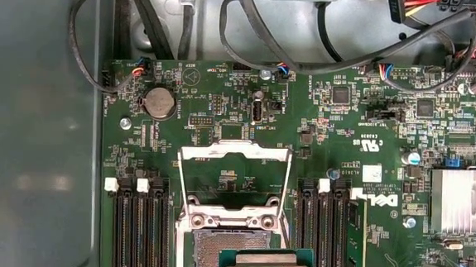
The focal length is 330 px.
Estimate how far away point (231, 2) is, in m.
0.235
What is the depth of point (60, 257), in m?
0.176
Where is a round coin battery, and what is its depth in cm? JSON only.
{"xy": [160, 102], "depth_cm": 21.6}
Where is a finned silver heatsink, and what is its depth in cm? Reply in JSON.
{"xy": [464, 199], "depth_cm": 21.1}
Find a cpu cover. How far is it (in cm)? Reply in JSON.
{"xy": [233, 169], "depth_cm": 22.2}
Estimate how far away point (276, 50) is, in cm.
18.0
